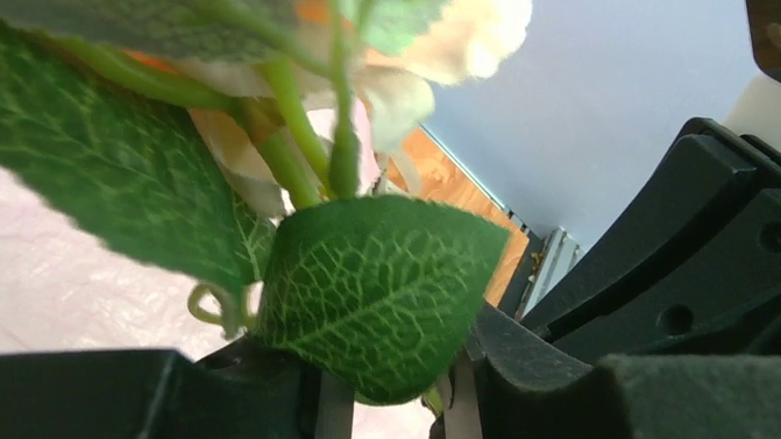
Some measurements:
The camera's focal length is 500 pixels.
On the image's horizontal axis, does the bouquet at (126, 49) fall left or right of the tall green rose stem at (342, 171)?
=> left
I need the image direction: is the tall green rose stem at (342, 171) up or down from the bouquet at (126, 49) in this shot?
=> down
